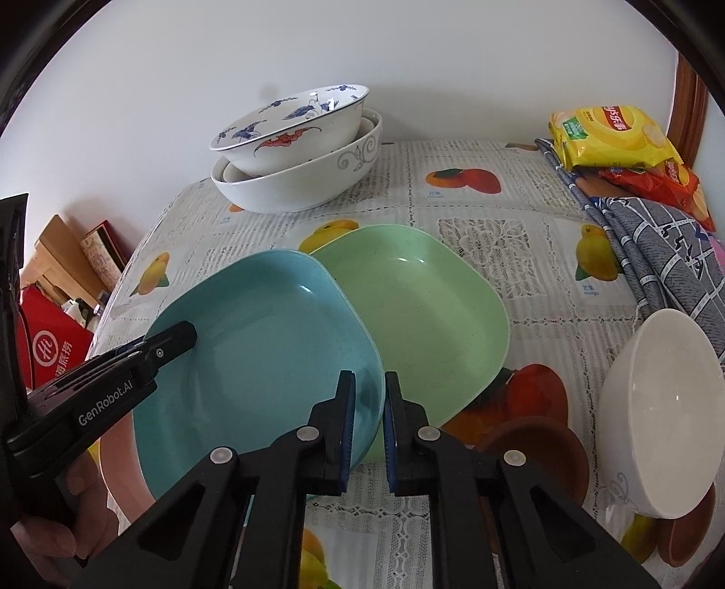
Question: Can you tell me whether the square green plate at 431,317 or the square turquoise plastic plate at 268,358 is closer to the camera?
(a) the square green plate
(b) the square turquoise plastic plate
Answer: b

Question: Of the surface at 374,322 and the surface at 325,438, which sits deeper in the scene?
(a) the surface at 325,438
(b) the surface at 374,322
Answer: b

Question: Depth estimate for the surface at 350,199, please.
(a) 0.274 m
(b) 0.588 m
(c) 0.128 m
Answer: a

Question: For the surface at 272,418 and the surface at 538,218, whose distance to the camera is larger?
(a) the surface at 538,218
(b) the surface at 272,418
Answer: a

Question: Which sits further from the lens, the surface at 351,119 or the surface at 393,77?
(a) the surface at 393,77
(b) the surface at 351,119
Answer: a

